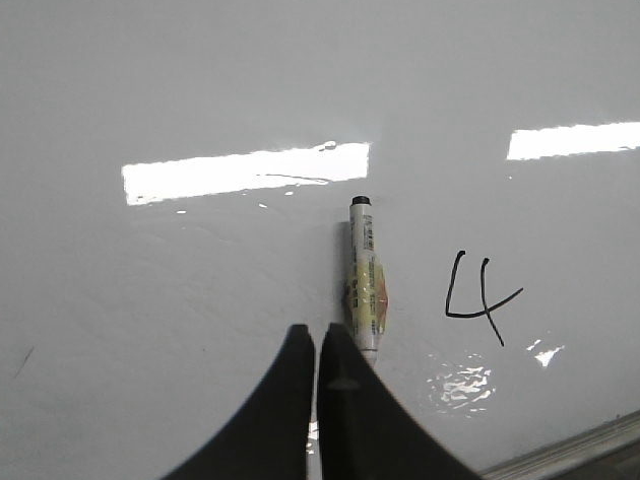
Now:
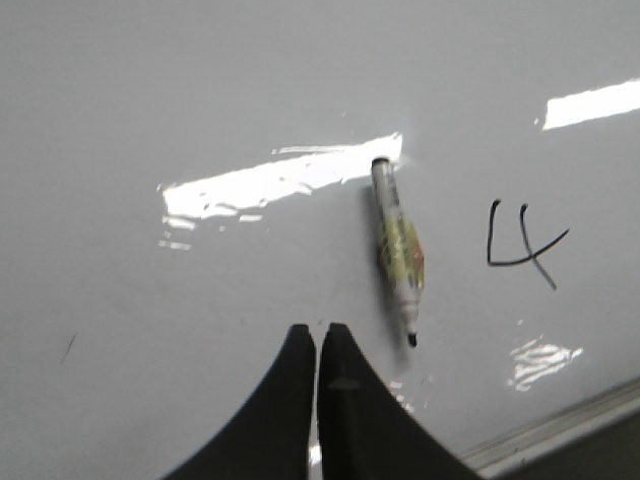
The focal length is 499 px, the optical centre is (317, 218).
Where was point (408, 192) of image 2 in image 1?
[381, 234]
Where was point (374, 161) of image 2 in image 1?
[354, 200]
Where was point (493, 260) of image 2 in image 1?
[450, 310]
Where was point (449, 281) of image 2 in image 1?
[408, 328]
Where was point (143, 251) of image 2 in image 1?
[111, 263]
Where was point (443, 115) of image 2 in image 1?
[423, 161]
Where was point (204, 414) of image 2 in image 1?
[154, 440]
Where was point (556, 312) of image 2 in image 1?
[501, 368]
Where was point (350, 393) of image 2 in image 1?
on the gripper
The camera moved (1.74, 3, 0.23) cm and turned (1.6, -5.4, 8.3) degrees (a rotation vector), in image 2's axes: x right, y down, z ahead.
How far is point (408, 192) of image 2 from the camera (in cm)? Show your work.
In image 1: (381, 234)
Lens distortion: small
Corrected for the turn = (381, 234) rotated by (-1.6, 5.4, -8.3) degrees = (432, 235)
Parallax in y = 235 - 192 = 43 px
Pixels from centre = 235 - 218 = 17 px
Depth = (focal length * move down - pixels from centre * move ahead) / parallax = (499 * 3 - 17 * 0.23) / 43 = (1497 - 3.91) / 43 = 1493.09 / 43 = 34.7 cm
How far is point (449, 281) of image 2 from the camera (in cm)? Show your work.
In image 1: (408, 328)
Lens distortion: small
Corrected for the turn = (408, 328) rotated by (-1.6, 5.4, -8.3) degrees = (475, 327)
Parallax in y = 327 - 281 = 46 px
Pixels from centre = 327 - 218 = 109 px
Depth = (focal length * move down - pixels from centre * move ahead) / parallax = (499 * 3 - 109 * 0.23) / 46 = (1497 - 25.07) / 46 = 1471.93 / 46 = 32.0 cm
